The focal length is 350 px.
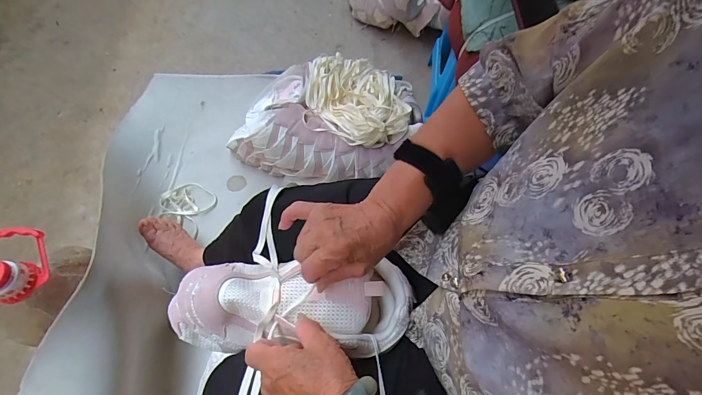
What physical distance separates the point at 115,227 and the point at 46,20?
1.074m

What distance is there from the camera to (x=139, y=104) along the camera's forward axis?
3.206 ft

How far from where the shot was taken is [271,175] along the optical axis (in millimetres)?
889

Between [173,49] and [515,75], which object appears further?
[173,49]

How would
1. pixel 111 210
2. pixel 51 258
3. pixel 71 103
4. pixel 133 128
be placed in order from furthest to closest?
pixel 71 103 > pixel 133 128 > pixel 111 210 > pixel 51 258

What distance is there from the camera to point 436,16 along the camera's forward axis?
1032 mm

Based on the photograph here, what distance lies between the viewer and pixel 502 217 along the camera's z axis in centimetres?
26.6

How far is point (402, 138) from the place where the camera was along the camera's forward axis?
75.7 centimetres

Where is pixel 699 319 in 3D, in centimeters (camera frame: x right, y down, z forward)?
(15.0, 5.2, 15.0)

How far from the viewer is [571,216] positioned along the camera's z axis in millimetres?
220

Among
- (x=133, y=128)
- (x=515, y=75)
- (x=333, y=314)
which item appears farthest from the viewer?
(x=133, y=128)

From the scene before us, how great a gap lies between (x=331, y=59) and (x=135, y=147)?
1.839 ft

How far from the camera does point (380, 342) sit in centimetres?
37.7

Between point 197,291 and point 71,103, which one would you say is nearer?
point 197,291

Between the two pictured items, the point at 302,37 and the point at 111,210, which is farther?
the point at 302,37

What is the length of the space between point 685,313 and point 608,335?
1.26 inches

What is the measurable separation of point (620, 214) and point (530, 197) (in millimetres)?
56

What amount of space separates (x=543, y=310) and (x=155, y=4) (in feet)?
4.997

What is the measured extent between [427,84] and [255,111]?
0.526 metres

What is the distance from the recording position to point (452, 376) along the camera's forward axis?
0.319 metres

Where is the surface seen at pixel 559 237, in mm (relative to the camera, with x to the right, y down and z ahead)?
(133, 26, 222)

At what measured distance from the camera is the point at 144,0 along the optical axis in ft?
4.160

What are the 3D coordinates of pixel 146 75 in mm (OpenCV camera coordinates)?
(-646, -387, 1105)
